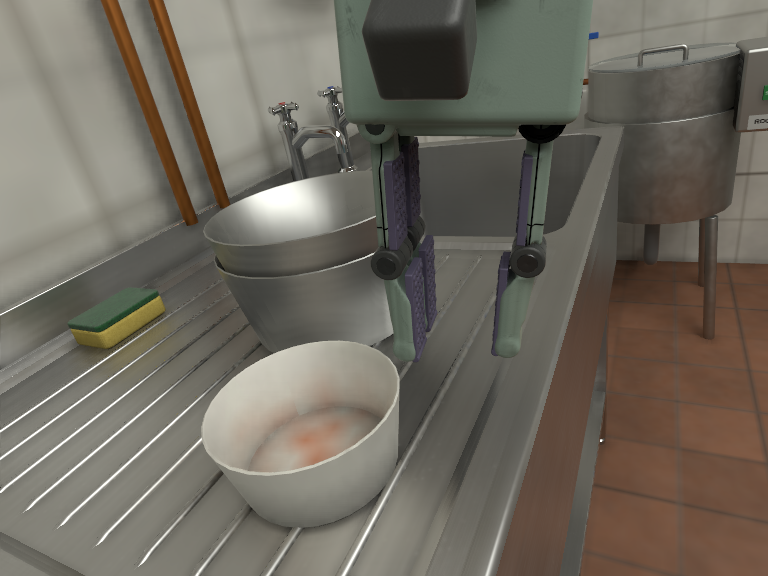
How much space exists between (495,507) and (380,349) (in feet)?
0.72

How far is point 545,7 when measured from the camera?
15.4 cm

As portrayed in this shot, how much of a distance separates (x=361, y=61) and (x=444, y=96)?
6.3 centimetres

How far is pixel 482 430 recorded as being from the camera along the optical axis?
372 millimetres

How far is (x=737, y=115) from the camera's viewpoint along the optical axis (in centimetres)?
147.9

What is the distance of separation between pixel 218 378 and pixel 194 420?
0.06 meters

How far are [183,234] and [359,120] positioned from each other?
2.315ft

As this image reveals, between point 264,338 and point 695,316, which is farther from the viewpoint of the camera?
point 695,316

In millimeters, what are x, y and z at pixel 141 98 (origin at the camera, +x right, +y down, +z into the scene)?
(-352, -275, 735)

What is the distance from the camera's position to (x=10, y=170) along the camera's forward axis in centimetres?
62.1

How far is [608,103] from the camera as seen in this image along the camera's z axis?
162.9cm

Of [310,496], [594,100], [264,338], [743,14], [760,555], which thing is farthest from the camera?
[743,14]

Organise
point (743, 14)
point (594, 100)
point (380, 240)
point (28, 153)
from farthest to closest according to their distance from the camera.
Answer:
point (743, 14), point (594, 100), point (28, 153), point (380, 240)

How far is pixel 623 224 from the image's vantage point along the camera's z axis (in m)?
2.36

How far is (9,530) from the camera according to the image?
37.7 cm

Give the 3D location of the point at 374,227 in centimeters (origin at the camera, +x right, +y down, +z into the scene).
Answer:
(-0.8, -5.4, 45.1)

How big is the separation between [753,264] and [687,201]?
0.87 m

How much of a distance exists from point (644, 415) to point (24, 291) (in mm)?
1591

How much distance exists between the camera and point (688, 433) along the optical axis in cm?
145.6

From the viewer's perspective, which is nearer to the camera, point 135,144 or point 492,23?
point 492,23

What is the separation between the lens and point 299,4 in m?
1.09

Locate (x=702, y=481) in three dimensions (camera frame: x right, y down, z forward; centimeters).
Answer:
(82.5, 50.1, 131.2)

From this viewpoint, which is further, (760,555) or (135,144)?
(760,555)
